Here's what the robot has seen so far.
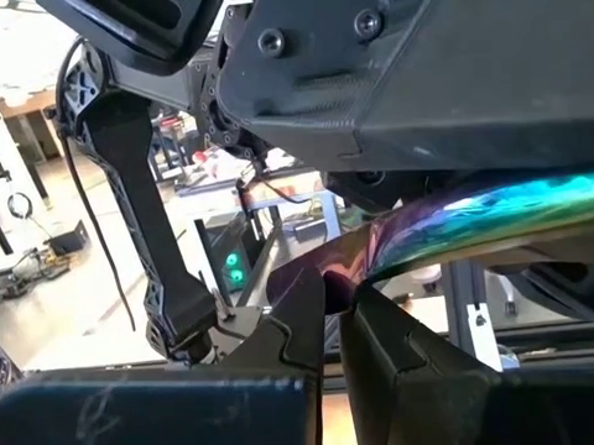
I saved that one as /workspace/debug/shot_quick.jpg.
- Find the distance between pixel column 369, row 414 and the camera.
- About 7.4 cm
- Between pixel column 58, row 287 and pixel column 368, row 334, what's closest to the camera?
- Pixel column 368, row 334
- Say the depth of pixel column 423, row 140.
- About 6.5 cm
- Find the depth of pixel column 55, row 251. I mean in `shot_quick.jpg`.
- About 354.3 cm
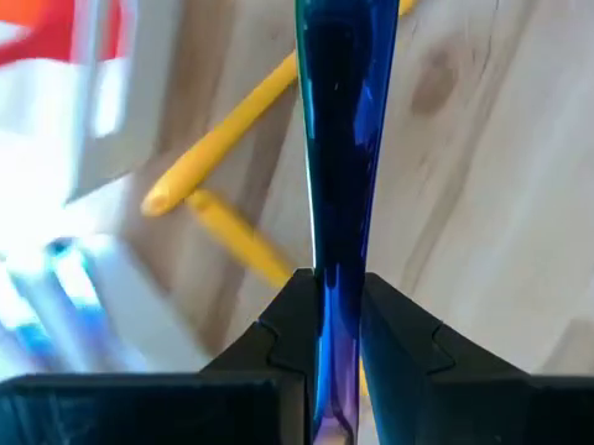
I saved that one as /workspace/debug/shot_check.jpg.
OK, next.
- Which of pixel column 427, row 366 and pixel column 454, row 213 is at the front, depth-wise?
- Pixel column 427, row 366
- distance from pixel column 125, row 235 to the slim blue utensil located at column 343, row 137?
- About 21.5 cm
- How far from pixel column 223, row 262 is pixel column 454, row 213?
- About 13.7 cm
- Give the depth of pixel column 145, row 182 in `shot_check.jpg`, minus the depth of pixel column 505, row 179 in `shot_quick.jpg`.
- 17.1 cm
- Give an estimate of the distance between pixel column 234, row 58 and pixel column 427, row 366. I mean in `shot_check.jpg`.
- About 19.6 cm
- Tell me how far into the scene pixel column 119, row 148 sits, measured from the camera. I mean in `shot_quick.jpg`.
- About 42.2 cm
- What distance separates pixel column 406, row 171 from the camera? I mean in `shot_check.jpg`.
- About 21.3 cm
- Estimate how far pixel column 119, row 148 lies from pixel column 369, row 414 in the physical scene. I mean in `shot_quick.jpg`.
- About 41.7 cm
